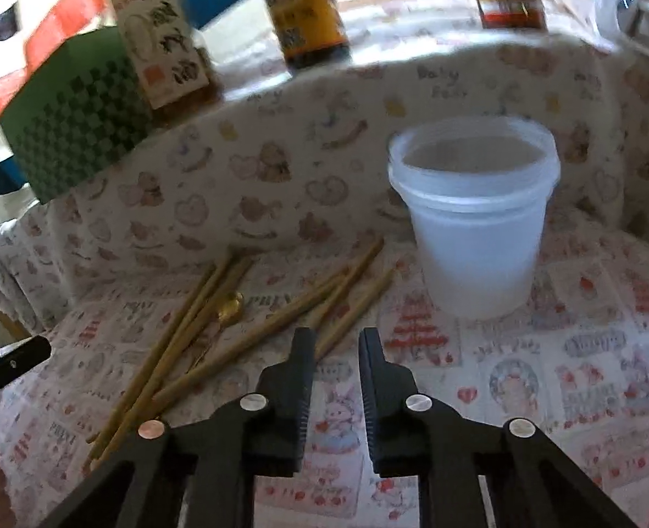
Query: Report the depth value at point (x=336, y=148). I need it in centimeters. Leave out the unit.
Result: 25.3
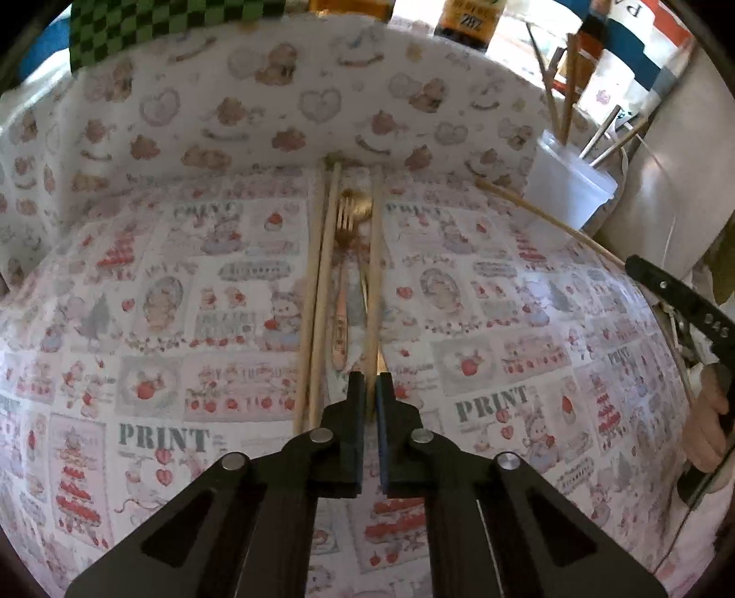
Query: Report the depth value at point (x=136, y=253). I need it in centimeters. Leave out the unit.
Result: 15.1
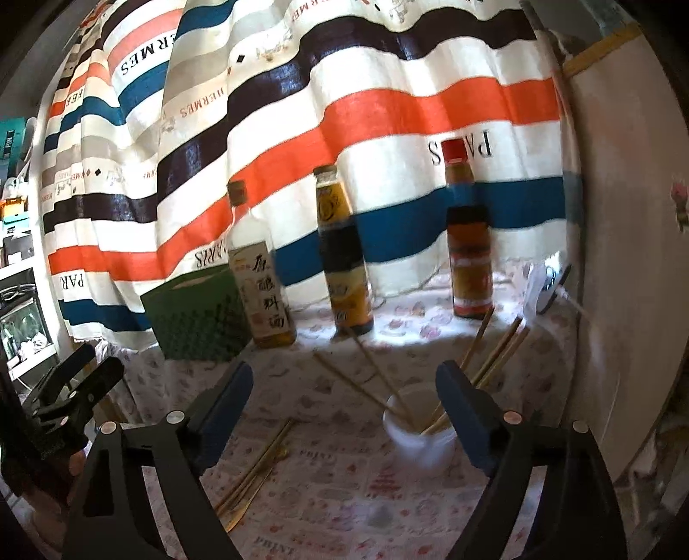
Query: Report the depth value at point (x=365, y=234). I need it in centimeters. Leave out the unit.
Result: 30.8
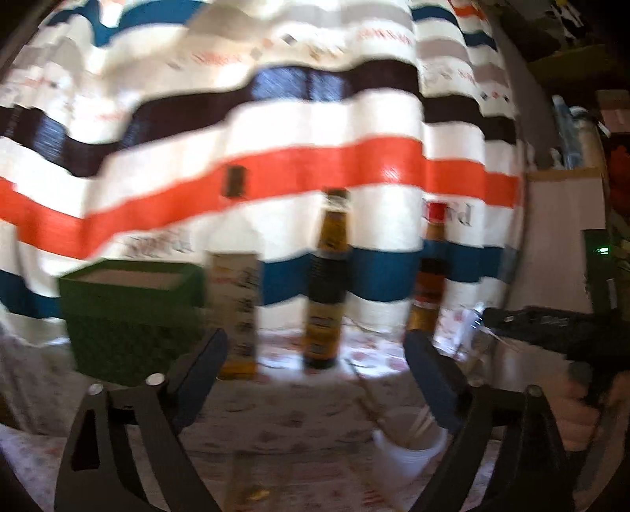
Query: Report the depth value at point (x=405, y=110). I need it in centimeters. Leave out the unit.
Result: 24.7
